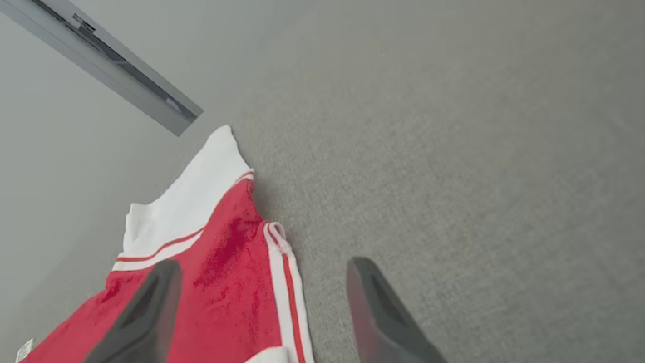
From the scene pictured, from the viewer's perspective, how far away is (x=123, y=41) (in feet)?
2.059

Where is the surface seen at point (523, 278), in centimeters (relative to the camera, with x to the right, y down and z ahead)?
(6.3, 3.1, 13.7)

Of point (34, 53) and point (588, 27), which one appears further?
point (34, 53)

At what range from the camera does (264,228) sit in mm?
211

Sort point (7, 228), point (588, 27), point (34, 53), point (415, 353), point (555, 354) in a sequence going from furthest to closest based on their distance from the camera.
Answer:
point (7, 228) → point (34, 53) → point (588, 27) → point (555, 354) → point (415, 353)

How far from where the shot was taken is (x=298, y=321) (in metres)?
0.176

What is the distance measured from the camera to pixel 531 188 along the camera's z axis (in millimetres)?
153

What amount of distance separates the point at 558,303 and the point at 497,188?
48mm

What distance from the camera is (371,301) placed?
0.086m

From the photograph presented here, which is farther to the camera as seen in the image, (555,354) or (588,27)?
(588,27)

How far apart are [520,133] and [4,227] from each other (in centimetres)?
96.6

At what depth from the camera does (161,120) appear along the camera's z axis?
28.20 inches

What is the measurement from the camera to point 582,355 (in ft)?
0.382

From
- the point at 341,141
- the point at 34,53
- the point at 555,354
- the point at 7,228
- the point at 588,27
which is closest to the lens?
the point at 555,354

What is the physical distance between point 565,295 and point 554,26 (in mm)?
115

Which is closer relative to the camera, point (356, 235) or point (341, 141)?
point (356, 235)

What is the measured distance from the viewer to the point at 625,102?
0.496ft

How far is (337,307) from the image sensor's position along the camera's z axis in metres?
0.170

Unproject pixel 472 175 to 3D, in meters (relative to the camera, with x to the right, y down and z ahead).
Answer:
(0.057, -0.002, 0.170)

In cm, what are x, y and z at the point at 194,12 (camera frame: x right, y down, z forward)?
(-19.2, -25.3, 62.6)

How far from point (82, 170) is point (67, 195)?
2.97 inches

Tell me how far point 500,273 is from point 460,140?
0.063m

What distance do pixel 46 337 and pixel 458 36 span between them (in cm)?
43.6
